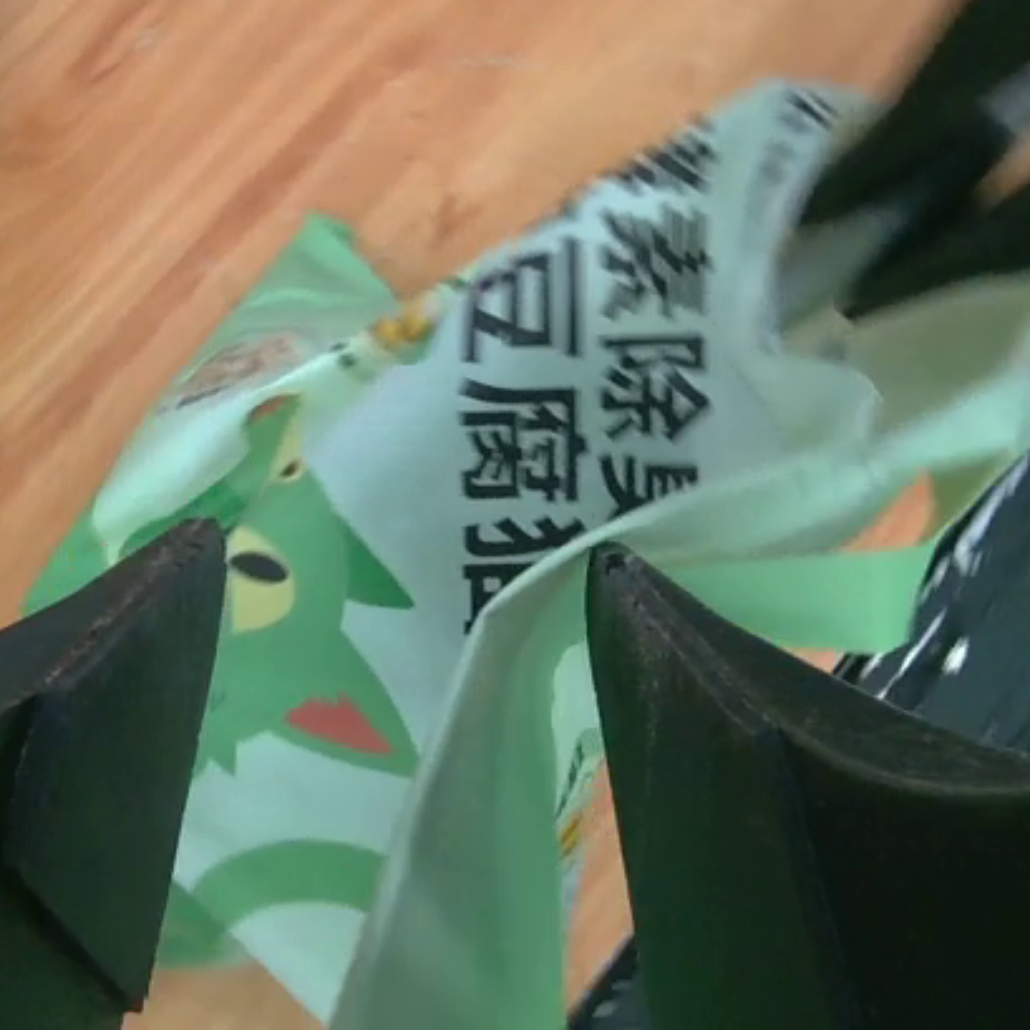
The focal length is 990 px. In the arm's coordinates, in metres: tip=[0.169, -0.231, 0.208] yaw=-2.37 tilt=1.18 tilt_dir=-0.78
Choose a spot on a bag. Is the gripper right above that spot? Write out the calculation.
Bag: at (416, 477)
Where the gripper would land: (418, 612)
Error right in the picture ≈ 0.000 m
Error up in the picture ≈ 0.028 m
Picture right, in the arm's axes = (cos(yaw), sin(yaw)) = (cos(-2.37), sin(-2.37)) = (-0.717, -0.697)
Picture up, in the arm's axes = (-sin(yaw), cos(yaw)) = (0.697, -0.717)
Move = error right · picture right + error up · picture up = 0.000 · (-0.717, -0.697) + 0.028 · (0.697, -0.717) = (0.020, -0.020) m
New position = tip + move = (0.169, -0.231) + (0.020, -0.020) = (0.189, -0.251) m
Distance to move = √(0.020² + (-0.020)²) = 0.028 m
Lined up (within 0.02 m)? 0.028 ≥ 0.02, so no
